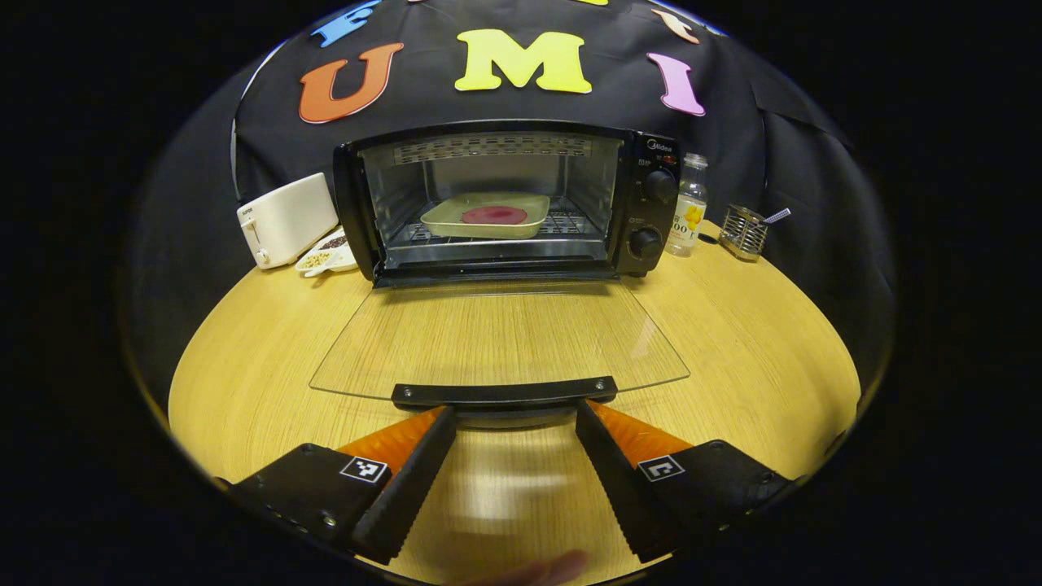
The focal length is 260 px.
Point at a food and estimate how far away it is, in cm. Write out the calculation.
Location: (490, 214)
Edge pixels: (462, 214), (527, 214)
Apparent size = 527 - 462 = 65 px
Physical size ≈ 7.8 cm
Distance = focal length * physical size / apparent size = 260 * 7.8 / 65 = 31.2 cm
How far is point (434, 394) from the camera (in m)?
0.14
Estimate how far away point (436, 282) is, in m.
0.26
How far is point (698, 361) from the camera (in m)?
0.18
